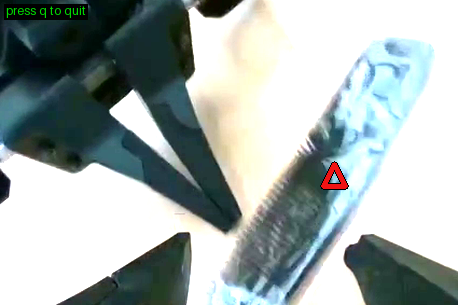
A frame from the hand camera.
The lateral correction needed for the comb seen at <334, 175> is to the right.
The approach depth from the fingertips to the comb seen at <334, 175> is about 13 mm.
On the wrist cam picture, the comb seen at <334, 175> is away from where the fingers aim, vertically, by 18 mm up.
